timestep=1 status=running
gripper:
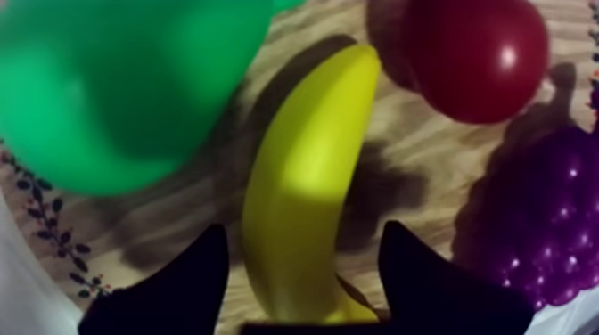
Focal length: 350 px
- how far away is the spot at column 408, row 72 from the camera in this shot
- About 12.4 centimetres.
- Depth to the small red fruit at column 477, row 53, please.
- About 7.7 centimetres.
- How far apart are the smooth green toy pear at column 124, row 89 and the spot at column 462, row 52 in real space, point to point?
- About 8.0 centimetres.
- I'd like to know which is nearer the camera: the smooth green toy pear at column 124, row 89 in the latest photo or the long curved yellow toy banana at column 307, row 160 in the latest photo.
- The smooth green toy pear.
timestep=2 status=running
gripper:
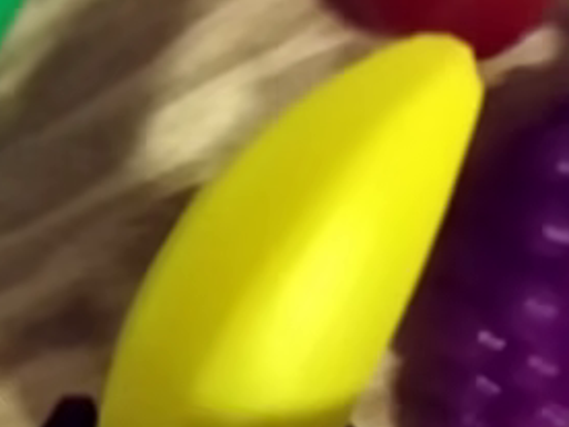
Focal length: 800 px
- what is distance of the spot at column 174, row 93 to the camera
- About 19.3 centimetres.
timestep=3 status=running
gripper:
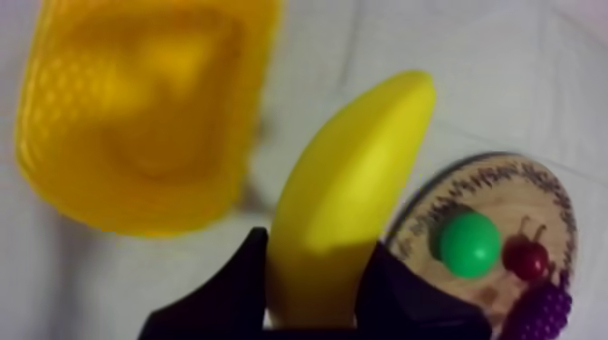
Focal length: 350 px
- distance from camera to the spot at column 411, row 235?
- About 35.3 centimetres.
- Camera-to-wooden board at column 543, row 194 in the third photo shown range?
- About 37.1 centimetres.
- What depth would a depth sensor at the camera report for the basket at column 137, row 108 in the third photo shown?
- About 31.6 centimetres.
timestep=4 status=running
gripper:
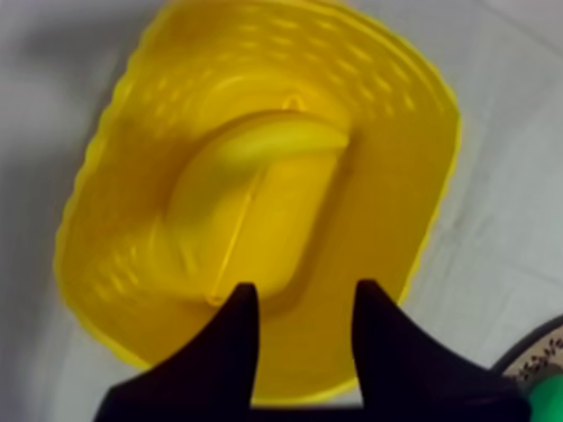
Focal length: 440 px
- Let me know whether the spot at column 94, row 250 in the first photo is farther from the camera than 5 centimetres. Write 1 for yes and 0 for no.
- 1
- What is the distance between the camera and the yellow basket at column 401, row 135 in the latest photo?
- About 28.6 centimetres.
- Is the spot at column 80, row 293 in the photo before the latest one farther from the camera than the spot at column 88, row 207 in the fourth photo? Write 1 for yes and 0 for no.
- 1
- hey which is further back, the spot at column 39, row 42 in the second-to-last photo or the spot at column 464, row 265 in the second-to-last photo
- The spot at column 464, row 265 in the second-to-last photo.
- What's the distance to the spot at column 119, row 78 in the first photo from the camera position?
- About 5.8 centimetres.
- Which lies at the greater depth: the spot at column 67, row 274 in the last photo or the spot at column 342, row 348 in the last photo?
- The spot at column 342, row 348 in the last photo.
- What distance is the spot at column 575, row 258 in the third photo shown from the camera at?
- About 38.7 centimetres.
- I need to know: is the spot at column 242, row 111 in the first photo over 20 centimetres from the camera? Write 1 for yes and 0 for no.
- 0
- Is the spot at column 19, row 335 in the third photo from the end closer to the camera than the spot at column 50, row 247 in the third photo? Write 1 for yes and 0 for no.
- 1
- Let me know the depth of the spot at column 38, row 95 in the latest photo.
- About 32.2 centimetres.
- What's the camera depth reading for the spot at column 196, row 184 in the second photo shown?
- About 20.2 centimetres.
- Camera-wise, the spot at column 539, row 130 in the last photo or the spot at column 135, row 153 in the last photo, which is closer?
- The spot at column 135, row 153 in the last photo.
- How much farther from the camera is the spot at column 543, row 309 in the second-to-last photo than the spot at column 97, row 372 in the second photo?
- 13.9 centimetres.
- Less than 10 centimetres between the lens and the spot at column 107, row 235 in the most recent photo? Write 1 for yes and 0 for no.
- 0
